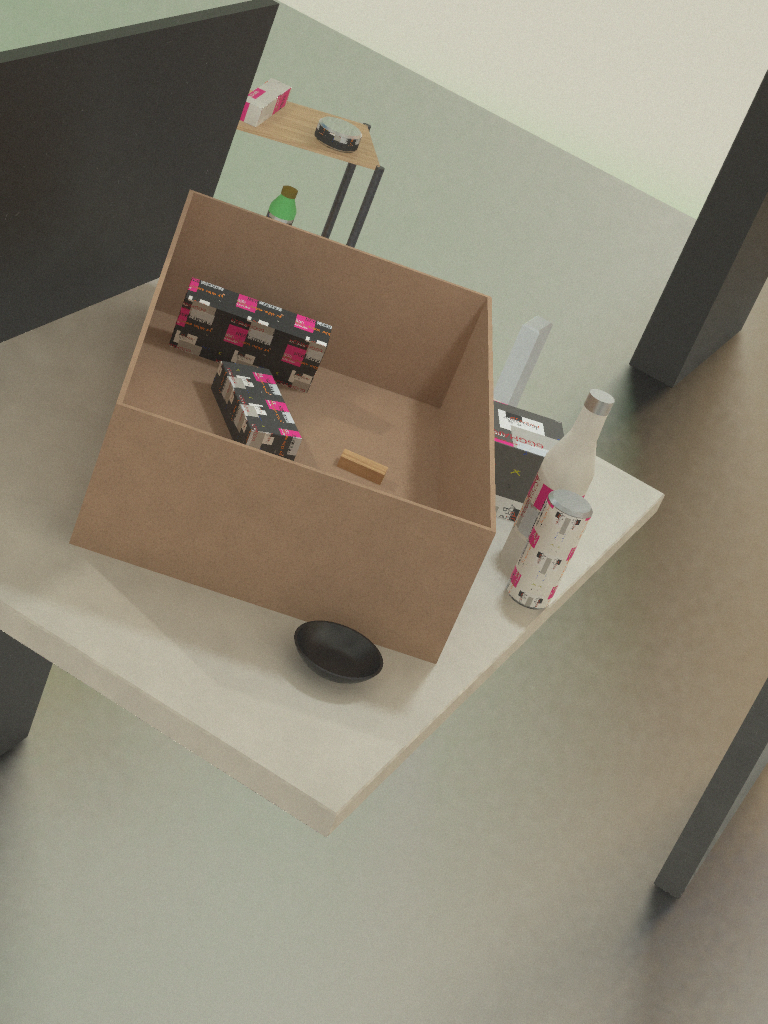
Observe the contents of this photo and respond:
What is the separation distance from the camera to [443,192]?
617.0cm

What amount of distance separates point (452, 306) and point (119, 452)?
685mm

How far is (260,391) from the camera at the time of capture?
2.436 metres

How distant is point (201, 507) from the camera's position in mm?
2070

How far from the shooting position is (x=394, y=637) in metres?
2.137

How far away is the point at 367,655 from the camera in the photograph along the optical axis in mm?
2092

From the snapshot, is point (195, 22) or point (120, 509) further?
point (195, 22)

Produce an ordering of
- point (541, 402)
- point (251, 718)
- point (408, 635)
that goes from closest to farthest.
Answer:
1. point (251, 718)
2. point (408, 635)
3. point (541, 402)

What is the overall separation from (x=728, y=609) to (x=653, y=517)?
352 millimetres

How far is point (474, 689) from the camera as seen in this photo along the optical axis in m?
2.180

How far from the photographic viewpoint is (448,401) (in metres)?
2.619

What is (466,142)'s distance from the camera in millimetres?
6642

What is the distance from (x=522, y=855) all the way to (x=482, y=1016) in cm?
43.1

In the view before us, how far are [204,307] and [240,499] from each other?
488 mm

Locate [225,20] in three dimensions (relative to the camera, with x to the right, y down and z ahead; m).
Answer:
(-0.201, -0.623, 2.612)

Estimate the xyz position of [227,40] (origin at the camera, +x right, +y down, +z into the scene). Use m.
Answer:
(-0.201, -0.606, 2.647)

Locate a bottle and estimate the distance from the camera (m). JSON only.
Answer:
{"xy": [561, 470], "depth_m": 2.316}

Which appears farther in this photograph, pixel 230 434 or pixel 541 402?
pixel 541 402

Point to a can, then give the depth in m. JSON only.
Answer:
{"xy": [549, 549], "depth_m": 2.276}
